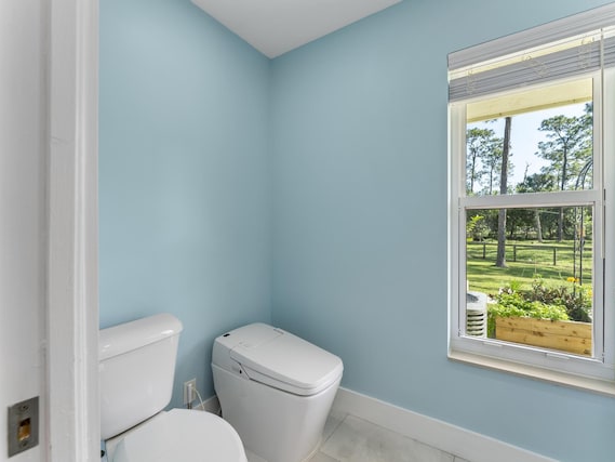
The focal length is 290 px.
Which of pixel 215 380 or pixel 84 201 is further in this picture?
pixel 215 380

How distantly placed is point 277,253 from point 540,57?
1744 mm

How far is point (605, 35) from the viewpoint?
1.18 m

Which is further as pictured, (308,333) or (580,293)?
(308,333)

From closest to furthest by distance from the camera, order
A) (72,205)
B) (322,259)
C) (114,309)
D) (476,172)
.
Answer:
(72,205)
(114,309)
(476,172)
(322,259)

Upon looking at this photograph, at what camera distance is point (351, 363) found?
1.72 metres

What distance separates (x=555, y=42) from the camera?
4.13 ft

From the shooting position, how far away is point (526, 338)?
1.38m

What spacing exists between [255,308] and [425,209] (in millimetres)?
1234

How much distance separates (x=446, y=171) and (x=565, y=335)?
36.1 inches

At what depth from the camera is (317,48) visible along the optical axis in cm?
184

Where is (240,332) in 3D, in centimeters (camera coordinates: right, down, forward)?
(-38, 58, 165)

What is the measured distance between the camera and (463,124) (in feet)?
4.98

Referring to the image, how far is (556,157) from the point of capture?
1311 millimetres

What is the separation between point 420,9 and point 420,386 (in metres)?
1.98

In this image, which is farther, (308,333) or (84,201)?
(308,333)

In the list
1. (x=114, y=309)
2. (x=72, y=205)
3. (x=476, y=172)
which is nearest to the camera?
(x=72, y=205)

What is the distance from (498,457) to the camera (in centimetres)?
132

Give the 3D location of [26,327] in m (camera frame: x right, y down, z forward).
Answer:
(-0.29, 0.10, 0.30)

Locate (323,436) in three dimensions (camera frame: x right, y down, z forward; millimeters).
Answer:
(86, 1096, 1535)

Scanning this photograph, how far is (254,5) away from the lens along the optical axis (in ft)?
5.18

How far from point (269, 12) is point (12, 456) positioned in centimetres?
197

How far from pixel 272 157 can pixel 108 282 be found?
4.12ft
